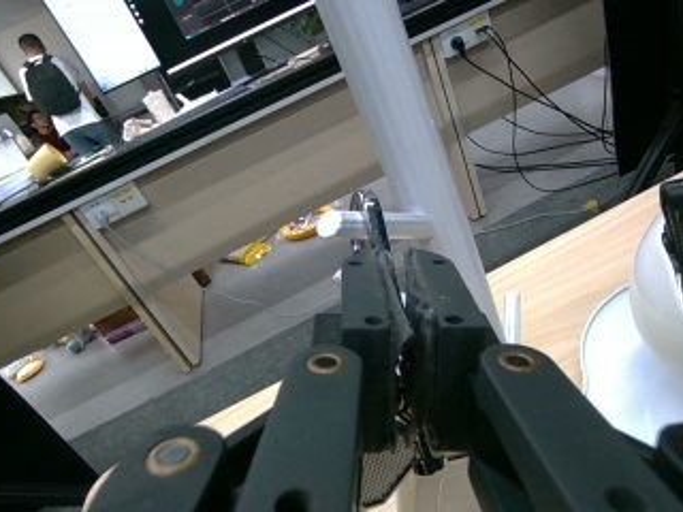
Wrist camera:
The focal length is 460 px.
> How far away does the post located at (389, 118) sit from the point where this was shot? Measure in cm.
13.1 cm
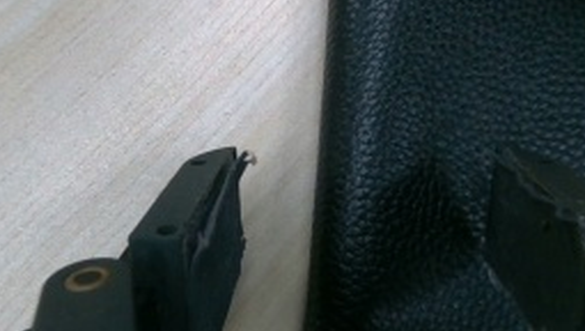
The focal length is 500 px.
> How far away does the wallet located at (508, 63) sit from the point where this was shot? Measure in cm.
12.5 cm
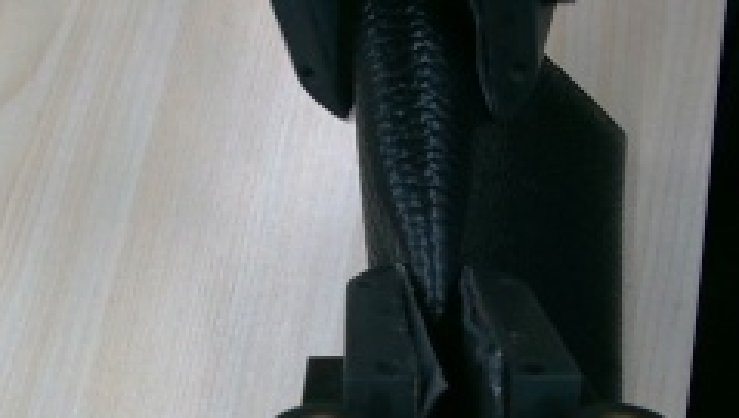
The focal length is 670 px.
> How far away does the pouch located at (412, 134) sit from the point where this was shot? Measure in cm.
11.2 cm
